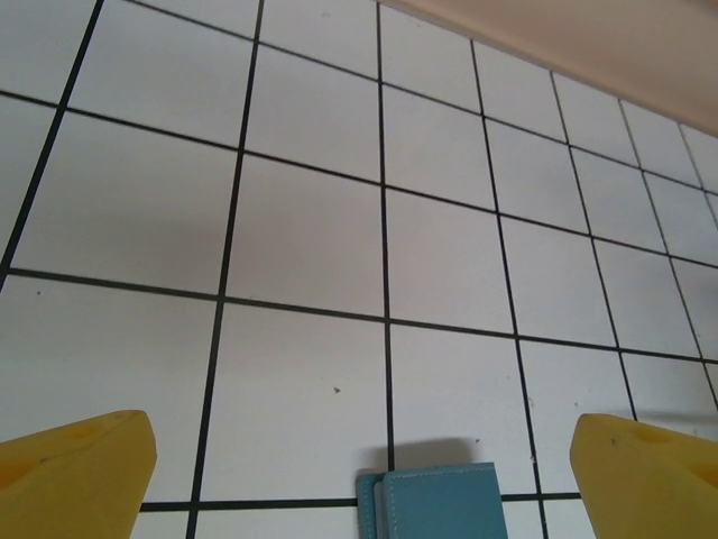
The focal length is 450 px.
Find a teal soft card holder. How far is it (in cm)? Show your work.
Pixel: (442, 502)
Edges: (358, 507), (500, 500)
Span in pixels = sqrt((500 - 358)**2 + (507 - 500)**2) = 142 px
Physical span ~ 7.7 cm
Distance from the camera = focal length * physical span / span in pixels = 450 * 7.7 / 142 = 24.4 cm
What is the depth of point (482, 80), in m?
0.413
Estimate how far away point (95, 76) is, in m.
0.263
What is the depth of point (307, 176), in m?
0.294
